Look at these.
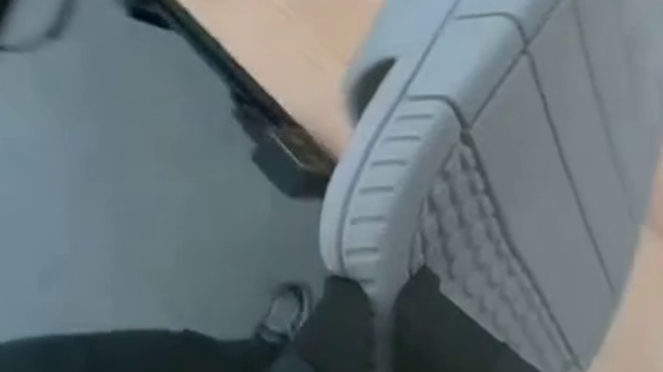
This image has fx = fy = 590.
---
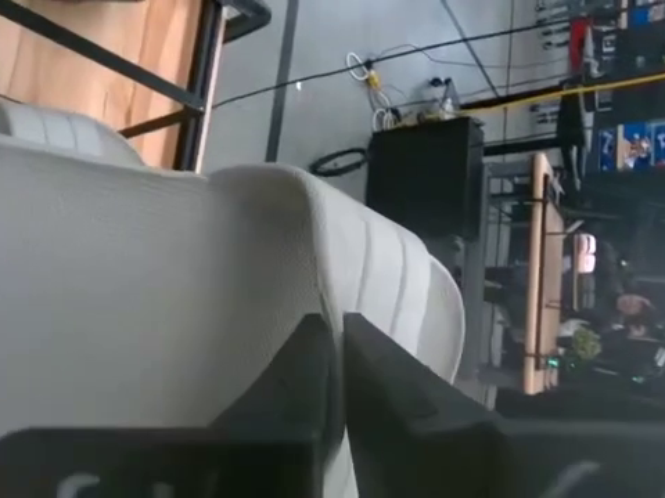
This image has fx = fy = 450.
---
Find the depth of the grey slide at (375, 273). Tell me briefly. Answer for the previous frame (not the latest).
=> I'd say 9.9cm.
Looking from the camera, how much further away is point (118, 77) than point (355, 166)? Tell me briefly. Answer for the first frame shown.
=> Looks like 148.7cm.
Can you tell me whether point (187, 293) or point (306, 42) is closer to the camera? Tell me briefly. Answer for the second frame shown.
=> Point (187, 293).
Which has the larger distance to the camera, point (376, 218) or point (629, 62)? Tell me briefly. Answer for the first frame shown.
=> Point (629, 62), it's more distant.
